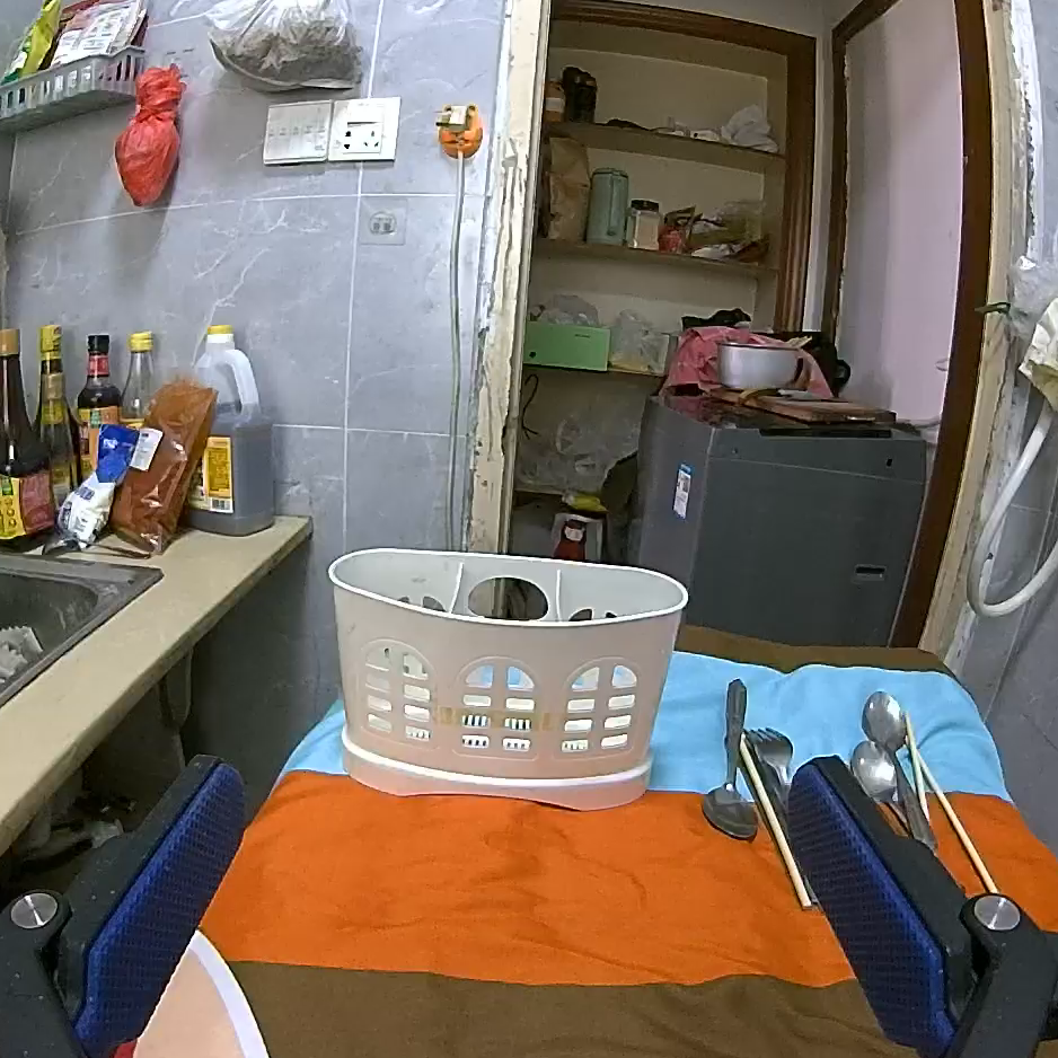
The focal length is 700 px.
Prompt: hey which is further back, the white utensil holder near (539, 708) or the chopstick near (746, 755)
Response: The chopstick

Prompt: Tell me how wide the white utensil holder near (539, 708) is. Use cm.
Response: 17.2 cm

